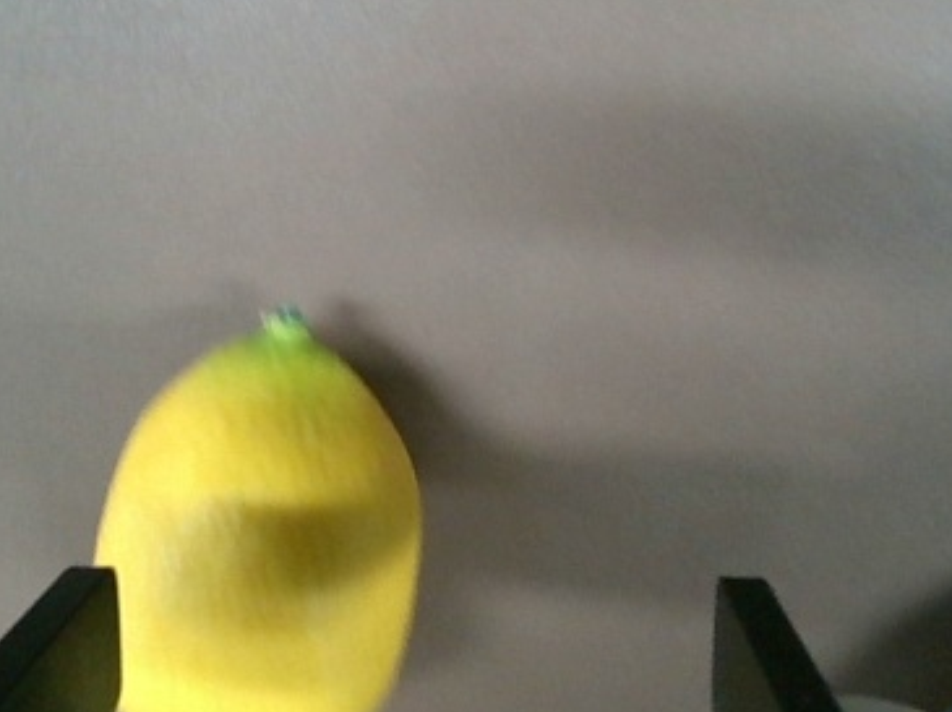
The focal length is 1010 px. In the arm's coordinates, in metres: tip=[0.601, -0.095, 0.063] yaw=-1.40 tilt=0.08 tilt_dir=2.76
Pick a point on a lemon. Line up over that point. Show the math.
Lemon: at (259, 551)
Spot straight below the gripper: (449, 471)
Gap right in the picture: about -0.028 m
Gap up in the picture: about 0.007 m (measured in the arm's xy plane; from this camera angle, the point appears below the landing spot)
Picture right, in the arm's axes = (cos(yaw), sin(yaw)) = (cos(-1.40), sin(-1.40)) = (0.170, -0.985)
Picture up, in the arm's axes = (-sin(yaw), cos(yaw)) = (0.985, 0.170)
Move = gap right * picture right + gap up * picture up = -0.028 * (0.170, -0.985) + 0.007 * (0.985, 0.170) = (0.002, 0.029) m
Goal = tip + move = (0.601, -0.095) + (0.002, 0.029) = (0.603, -0.066) m
Distance to move = sqrt(0.002^2 + 0.029^2) = 0.029 m
Lined up before the move (within 0.02 m)? 0.029 >= 0.02, so no
